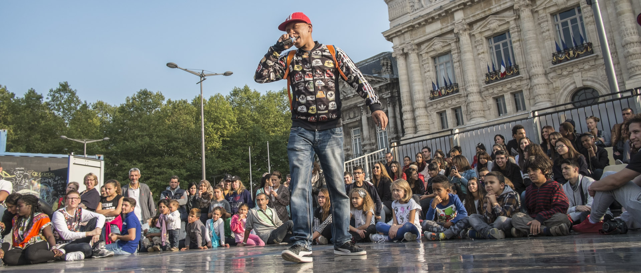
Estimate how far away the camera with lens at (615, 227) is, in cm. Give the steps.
Opposite edges: (599, 230), (627, 230)
True span ≈ 31.3 cm
Span in the image = 627 - 599 = 28 px
Focal length ≈ 440 px
Distance = focal length · true span / span in the image = 440 · 31.3 / 28 = 491.9 cm
